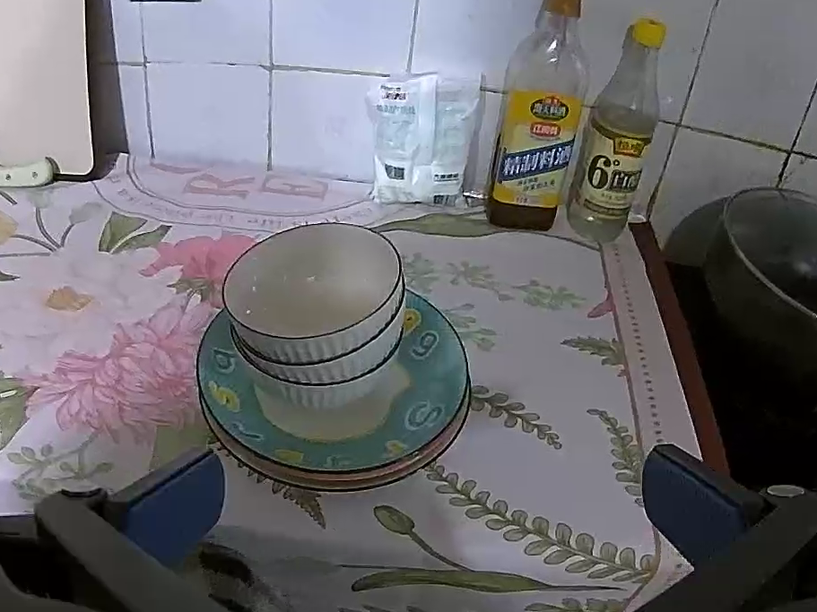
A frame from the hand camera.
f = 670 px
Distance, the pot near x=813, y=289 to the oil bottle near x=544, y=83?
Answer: approx 13.0 inches
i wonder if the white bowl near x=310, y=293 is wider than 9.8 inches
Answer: nope
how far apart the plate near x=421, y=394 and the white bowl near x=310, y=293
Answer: Close to 4.8 inches.
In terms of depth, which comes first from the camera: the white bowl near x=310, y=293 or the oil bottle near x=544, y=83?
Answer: It looks like the white bowl is nearer.
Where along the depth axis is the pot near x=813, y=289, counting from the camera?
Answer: Approximately 21.8 inches.
